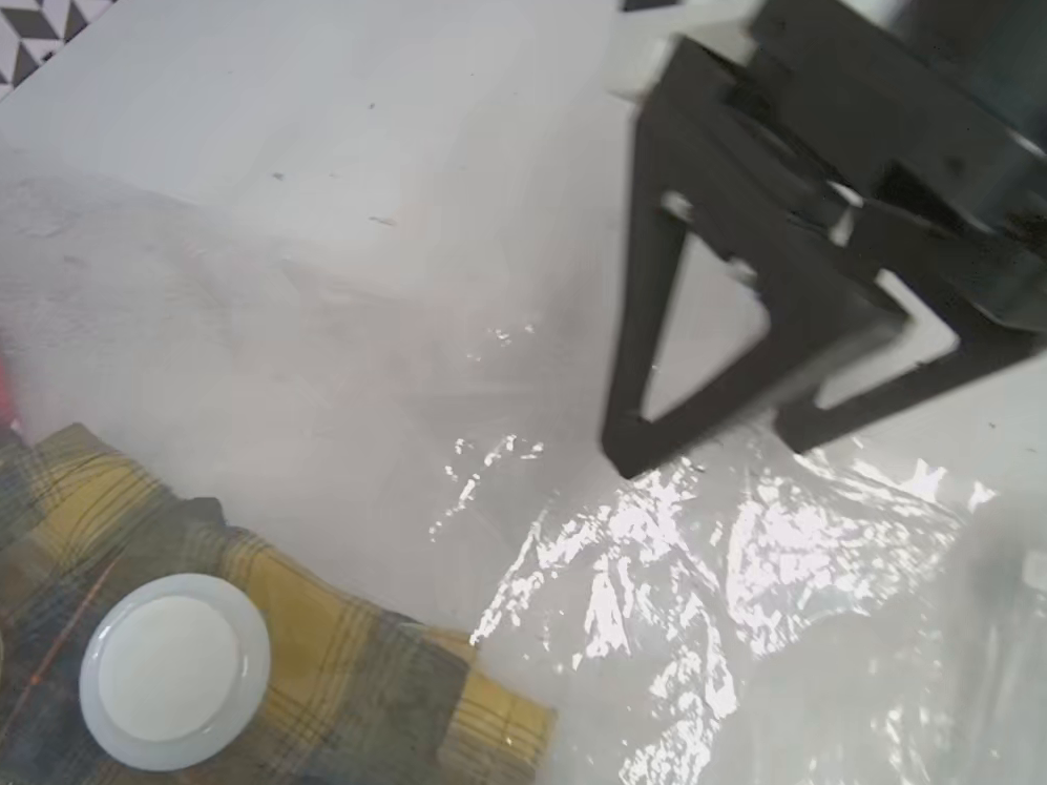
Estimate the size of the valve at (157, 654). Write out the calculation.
True span ≈ 5.7 cm
Edges: (112, 609), (239, 736)
Span in pixels = sqrt((239 - 112)^2 + (736 - 609)^2) = 180 px
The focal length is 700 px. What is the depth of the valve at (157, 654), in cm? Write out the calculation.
Distance = focal length * true span / span in pixels = 700 * 5.7 / 180 = 22.2 cm
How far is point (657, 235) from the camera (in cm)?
15.3
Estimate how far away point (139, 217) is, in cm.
37.6
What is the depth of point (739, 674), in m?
0.224
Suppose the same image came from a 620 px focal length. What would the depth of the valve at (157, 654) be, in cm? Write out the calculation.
Distance = focal length * true span / span in pixels = 620 * 5.7 / 180 = 19.6 cm
